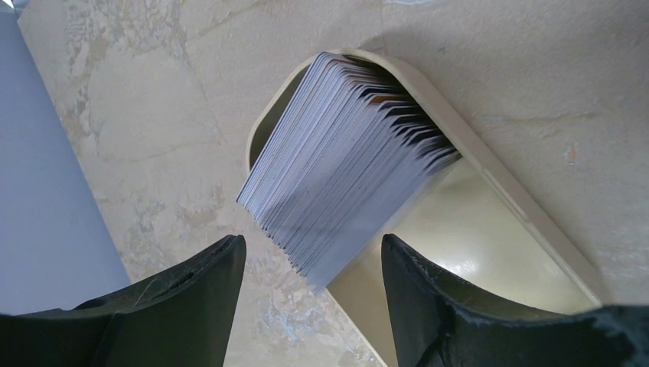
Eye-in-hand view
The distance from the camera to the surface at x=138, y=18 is 245 millimetres.
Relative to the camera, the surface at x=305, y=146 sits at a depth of 136 millimetres.
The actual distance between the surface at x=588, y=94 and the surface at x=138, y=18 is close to 287 millimetres.
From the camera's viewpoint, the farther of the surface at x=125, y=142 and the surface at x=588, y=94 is the surface at x=125, y=142.
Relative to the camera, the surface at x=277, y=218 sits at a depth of 155 millimetres.
